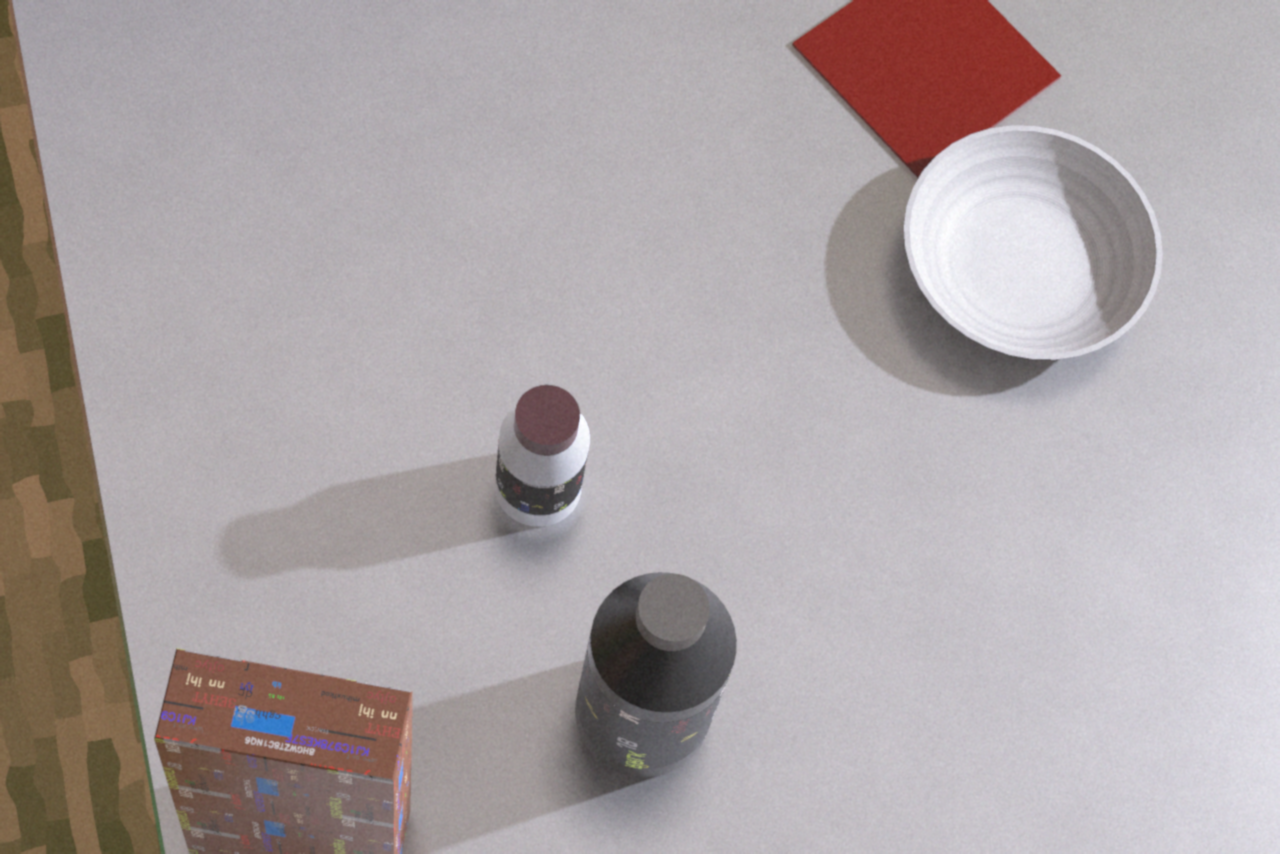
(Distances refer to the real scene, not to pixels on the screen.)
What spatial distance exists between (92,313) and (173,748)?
33.1 centimetres

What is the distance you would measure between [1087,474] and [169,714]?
19.73 inches

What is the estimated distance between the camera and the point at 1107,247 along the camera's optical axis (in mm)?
1332

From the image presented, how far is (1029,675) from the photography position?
124.6 centimetres

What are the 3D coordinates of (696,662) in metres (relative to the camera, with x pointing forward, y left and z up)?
(1.103, -0.024, -0.100)

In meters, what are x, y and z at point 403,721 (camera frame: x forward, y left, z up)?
(1.017, 0.093, -0.116)

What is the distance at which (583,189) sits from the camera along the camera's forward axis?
1.328 meters

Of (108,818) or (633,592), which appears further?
(108,818)

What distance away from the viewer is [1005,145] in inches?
52.57

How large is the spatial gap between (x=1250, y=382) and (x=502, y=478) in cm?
39.0

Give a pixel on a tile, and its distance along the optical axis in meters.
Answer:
(926, 70), 1.370 meters

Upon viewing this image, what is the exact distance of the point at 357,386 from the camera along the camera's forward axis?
1274 mm

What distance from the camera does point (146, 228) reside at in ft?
4.259

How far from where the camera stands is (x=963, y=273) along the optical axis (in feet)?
4.342

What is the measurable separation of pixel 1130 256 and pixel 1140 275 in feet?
0.046

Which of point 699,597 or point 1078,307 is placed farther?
point 1078,307

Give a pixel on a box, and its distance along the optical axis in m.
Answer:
[284,759], 1.007 m

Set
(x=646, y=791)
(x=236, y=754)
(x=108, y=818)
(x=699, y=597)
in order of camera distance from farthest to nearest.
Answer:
(x=108, y=818)
(x=646, y=791)
(x=699, y=597)
(x=236, y=754)

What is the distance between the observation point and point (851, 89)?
1.362 metres
